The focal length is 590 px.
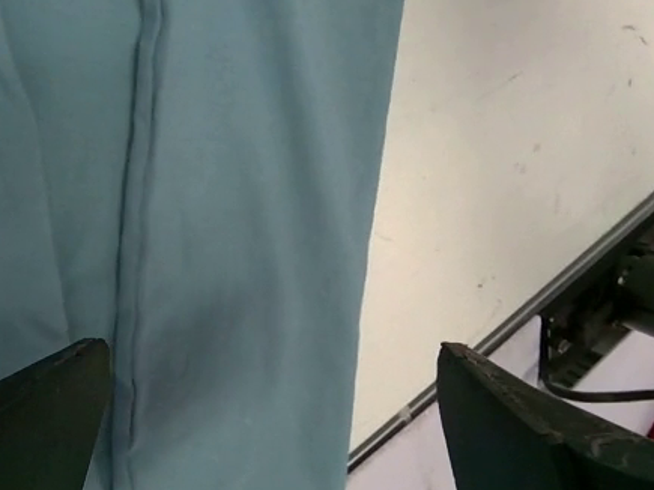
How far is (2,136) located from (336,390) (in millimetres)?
194

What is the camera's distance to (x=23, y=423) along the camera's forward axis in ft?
0.327

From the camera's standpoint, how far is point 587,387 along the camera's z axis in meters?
0.525

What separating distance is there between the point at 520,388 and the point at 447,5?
0.727 ft

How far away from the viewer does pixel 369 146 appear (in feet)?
0.908

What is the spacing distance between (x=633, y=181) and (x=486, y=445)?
40.6cm

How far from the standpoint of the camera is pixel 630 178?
45.2cm

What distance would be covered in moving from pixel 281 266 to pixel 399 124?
0.289 ft

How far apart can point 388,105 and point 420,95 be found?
21 mm

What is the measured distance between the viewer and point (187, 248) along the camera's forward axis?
9.04 inches

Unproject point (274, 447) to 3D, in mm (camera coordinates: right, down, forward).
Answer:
(-26, 101, 287)

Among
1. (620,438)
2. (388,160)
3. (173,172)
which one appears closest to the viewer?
(620,438)

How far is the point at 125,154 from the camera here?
0.205m

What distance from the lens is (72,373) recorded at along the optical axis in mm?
123

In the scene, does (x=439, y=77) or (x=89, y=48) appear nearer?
(x=89, y=48)

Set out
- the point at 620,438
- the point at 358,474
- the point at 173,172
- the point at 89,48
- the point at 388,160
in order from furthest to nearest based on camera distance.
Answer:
the point at 358,474, the point at 388,160, the point at 173,172, the point at 89,48, the point at 620,438

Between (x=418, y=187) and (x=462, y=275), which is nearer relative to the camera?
(x=418, y=187)

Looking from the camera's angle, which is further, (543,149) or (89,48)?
(543,149)

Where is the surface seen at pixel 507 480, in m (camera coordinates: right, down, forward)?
(0.031, 0.040, 0.100)

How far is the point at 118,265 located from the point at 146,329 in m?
0.030

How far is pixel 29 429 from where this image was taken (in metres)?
0.102

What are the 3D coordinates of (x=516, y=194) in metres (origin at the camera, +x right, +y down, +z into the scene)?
(0.113, -0.030, 0.364)

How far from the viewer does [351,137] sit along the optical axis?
268 millimetres
